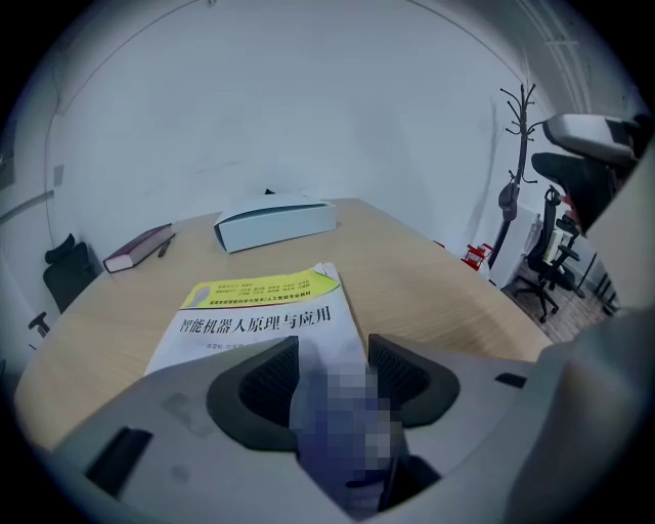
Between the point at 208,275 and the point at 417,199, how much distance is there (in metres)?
0.971

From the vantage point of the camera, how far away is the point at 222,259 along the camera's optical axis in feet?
0.817

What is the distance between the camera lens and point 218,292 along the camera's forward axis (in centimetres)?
15.7

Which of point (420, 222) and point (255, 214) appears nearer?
point (255, 214)

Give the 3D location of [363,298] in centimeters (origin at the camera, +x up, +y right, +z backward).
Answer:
(-4.1, 3.8, -16.6)

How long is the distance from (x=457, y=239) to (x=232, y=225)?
1371mm

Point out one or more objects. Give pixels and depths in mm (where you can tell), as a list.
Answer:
- pale flat box [273,221]: 278 mm
- dark red book [138,248]

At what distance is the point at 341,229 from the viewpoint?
352 millimetres

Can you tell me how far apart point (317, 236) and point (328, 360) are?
0.828 ft

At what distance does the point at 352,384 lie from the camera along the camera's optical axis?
0.086 meters

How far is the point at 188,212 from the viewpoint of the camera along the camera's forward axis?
0.609 meters

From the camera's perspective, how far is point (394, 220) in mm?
422

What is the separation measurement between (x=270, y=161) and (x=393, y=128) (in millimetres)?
599

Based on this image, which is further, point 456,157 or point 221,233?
point 456,157

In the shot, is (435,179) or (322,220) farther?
(435,179)

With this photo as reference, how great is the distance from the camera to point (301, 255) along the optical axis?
254 millimetres

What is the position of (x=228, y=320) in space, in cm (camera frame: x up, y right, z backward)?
(-5.7, -9.6, -12.6)

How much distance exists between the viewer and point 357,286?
185mm
